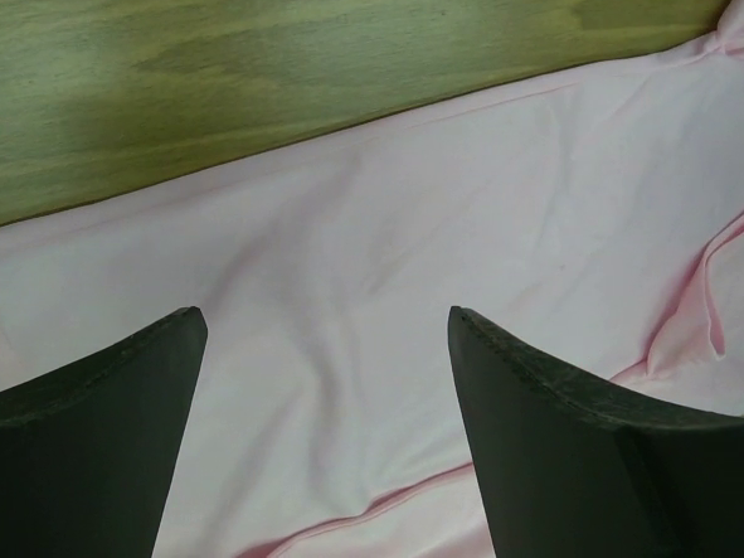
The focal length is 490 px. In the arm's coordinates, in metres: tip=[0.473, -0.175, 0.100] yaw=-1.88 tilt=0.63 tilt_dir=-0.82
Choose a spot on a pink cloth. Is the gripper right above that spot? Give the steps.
Pink cloth: pixel (555, 204)
Spot straight below the gripper: (272, 244)
Error right in the picture ≈ 0.155 m
Error up in the picture ≈ 0.005 m
Picture right, in the arm's axes = (cos(yaw), sin(yaw)) = (cos(-1.88), sin(-1.88)) = (-0.304, -0.953)
Picture up, in the arm's axes = (-sin(yaw), cos(yaw)) = (0.953, -0.304)
Move = error right · picture right + error up · picture up = 0.155 · (-0.304, -0.953) + 0.005 · (0.953, -0.304) = (-0.042, -0.149) m
Goal = tip + move = (0.473, -0.175) + (-0.042, -0.149) = (0.431, -0.324) m
Distance to move = √((-0.042)² + (-0.149)²) = 0.155 m
Lined up (within 0.02 m)? 0.155 ≥ 0.02, so no
